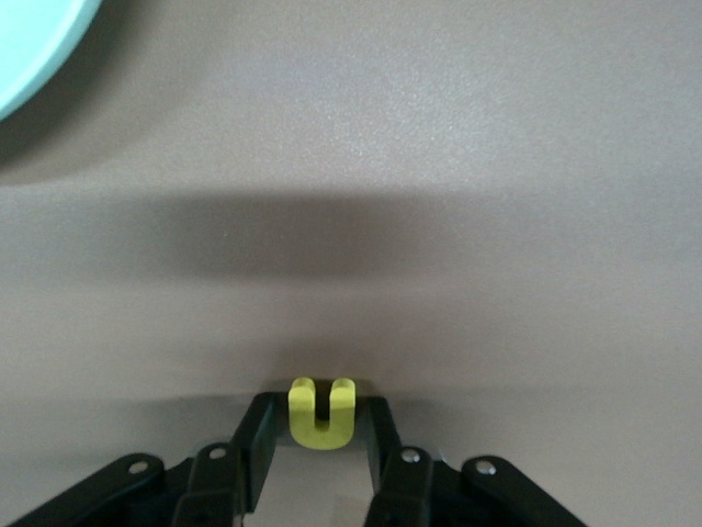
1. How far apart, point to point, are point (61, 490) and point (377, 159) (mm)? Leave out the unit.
173
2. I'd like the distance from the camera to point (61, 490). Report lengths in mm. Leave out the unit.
163
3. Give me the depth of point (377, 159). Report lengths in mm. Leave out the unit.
140
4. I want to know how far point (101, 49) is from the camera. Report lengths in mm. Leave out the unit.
135
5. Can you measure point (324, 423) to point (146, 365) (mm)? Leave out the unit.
68
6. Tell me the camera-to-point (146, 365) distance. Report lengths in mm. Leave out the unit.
154
